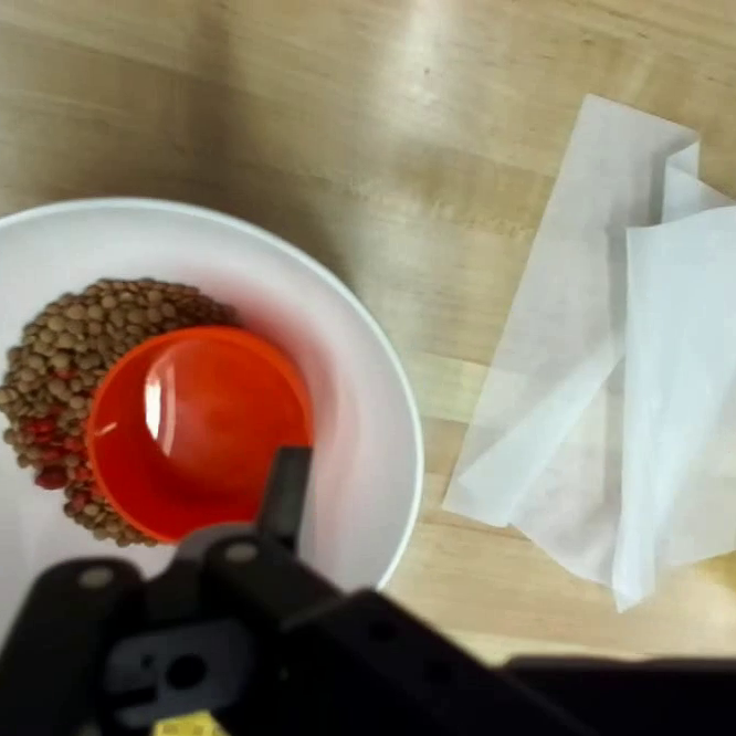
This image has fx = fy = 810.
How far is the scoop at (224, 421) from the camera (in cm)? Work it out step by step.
Actual span ≈ 7.9 cm
Edge pixels: (87, 461), (309, 398)
Span in pixels = √((309 − 87)² + (461 − 398)²) = 231 px
Depth = focal length × actual span / span in pixels = 810 × 7.9 / 231 = 27.7 cm
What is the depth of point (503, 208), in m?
0.31
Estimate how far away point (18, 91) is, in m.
0.27
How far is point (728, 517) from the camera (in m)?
0.38
